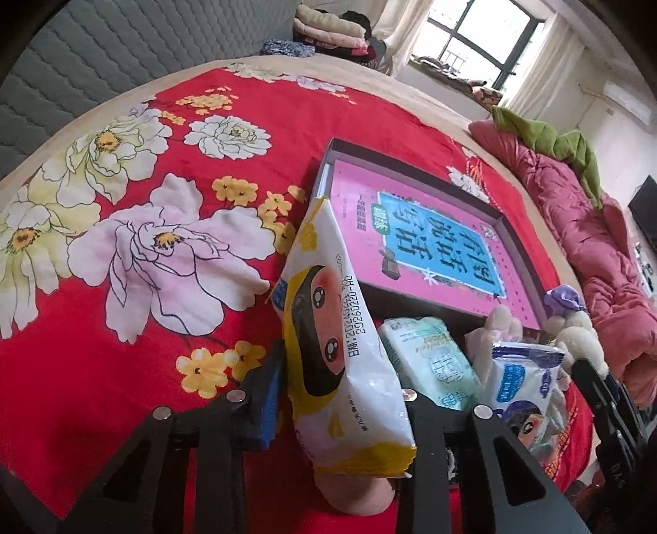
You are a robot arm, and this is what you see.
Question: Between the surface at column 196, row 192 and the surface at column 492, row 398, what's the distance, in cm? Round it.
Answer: about 26 cm

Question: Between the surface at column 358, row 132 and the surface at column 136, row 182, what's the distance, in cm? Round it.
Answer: about 34 cm

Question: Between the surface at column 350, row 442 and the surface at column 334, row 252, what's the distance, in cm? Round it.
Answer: about 7 cm

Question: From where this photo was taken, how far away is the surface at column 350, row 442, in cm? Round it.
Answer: about 7 cm

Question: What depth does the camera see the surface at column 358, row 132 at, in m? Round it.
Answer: about 0.37 m

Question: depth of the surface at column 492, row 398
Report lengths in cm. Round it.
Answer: about 10 cm

